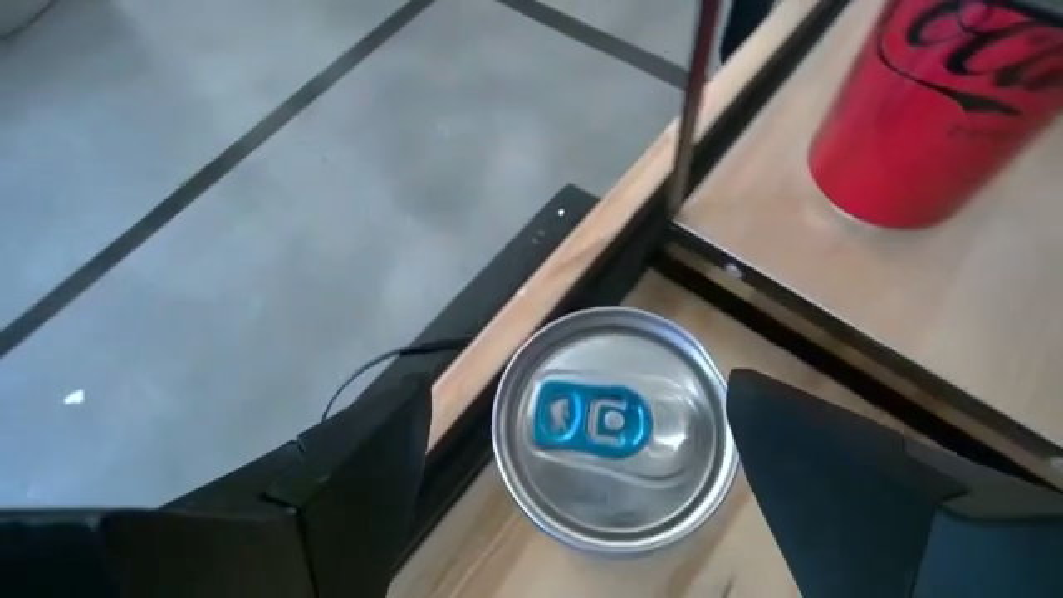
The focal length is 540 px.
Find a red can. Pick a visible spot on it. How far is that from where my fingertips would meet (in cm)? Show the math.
Where the fingertips would meet: at (584, 397), depth ≈ 11.0 cm
Red can: at (950, 97), depth ≈ 16.7 cm
Forward = object depth − fingertip depth = 16.7 − 11.0 = 5.7 cm
Right of the fingertips ≈ 12.1 cm
Down from the fingertips ≈ -8.4 cm
Straight-line distance = √(forward² + right² + down²) = √(5.7² + 12.1² + (-8.4)²) = 15.8 cm
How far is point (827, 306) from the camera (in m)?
0.212
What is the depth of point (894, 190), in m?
0.207
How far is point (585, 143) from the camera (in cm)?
143.2
